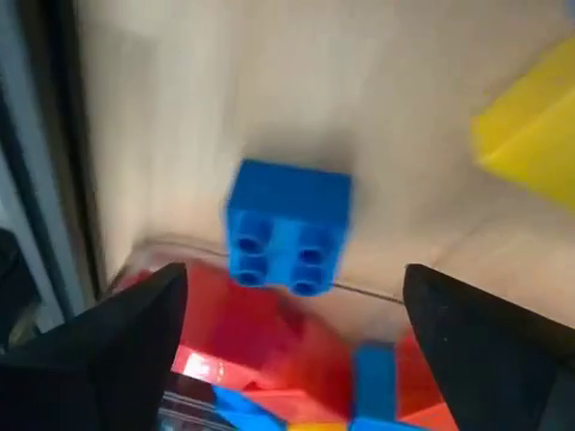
### If the gripper were directly over the long yellow block at 558,131 but should be over the larger blue block at 289,202, which way should it shift to correct the error, right or left?
Left

### From this camera angle, which side of the larger blue block at 289,202 should you avoid searching to find the long yellow block at 558,131: left or right?
Left

